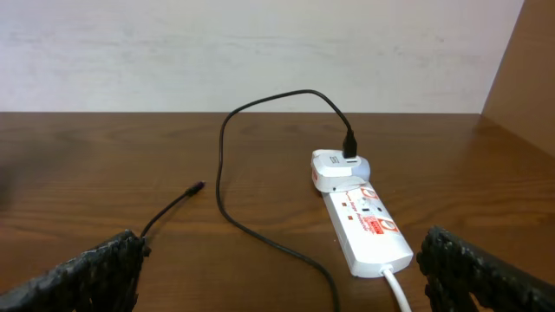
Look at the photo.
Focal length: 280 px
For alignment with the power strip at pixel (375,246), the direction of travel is right.
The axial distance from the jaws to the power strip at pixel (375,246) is 14.1 cm.
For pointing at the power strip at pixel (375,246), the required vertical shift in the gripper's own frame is down.
